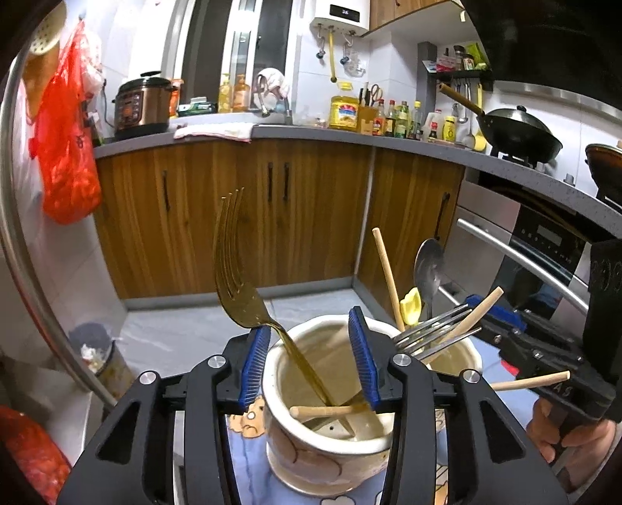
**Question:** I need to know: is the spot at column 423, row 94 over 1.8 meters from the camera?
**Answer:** no

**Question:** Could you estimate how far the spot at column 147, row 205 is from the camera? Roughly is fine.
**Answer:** 0.74 meters

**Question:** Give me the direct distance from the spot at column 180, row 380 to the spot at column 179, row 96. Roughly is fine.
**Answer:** 1.60 meters

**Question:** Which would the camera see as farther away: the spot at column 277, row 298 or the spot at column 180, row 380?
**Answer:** the spot at column 277, row 298

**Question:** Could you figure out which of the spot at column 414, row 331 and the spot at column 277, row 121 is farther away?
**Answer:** the spot at column 277, row 121

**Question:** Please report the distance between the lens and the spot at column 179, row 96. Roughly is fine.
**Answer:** 1.05 meters

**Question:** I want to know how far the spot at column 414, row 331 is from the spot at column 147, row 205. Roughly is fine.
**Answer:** 0.96 meters

